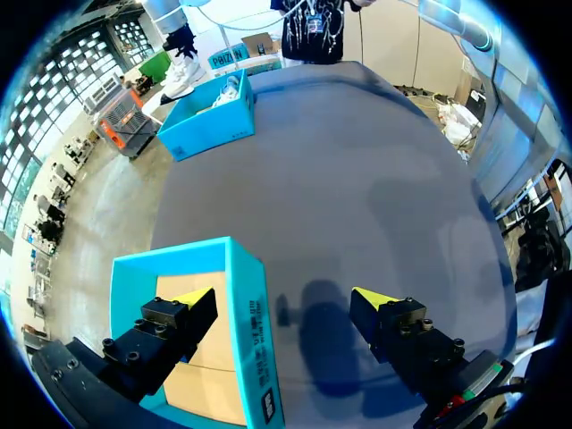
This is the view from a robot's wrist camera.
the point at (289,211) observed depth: 40.2 cm
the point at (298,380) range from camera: 24.3 cm
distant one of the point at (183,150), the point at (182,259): the point at (183,150)
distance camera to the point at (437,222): 31.7 cm
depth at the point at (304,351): 26.9 cm
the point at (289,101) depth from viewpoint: 62.2 cm
